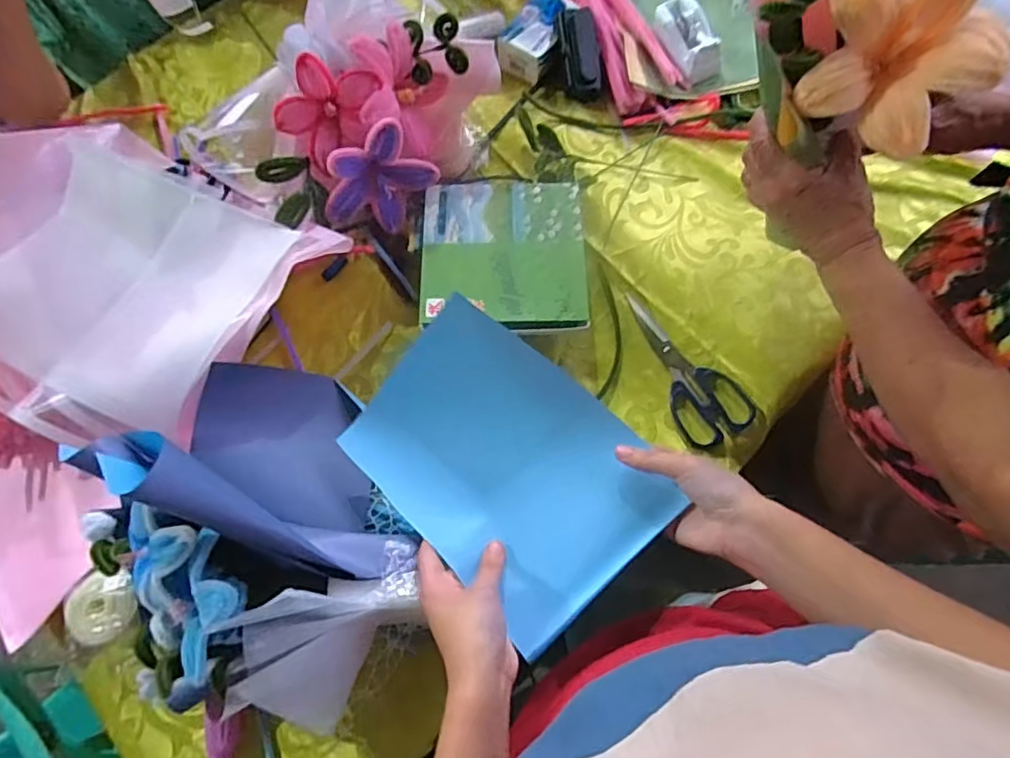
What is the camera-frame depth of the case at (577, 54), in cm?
72.5
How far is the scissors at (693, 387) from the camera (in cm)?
60.6
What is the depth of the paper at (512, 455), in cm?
47.5
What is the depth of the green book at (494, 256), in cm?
61.3
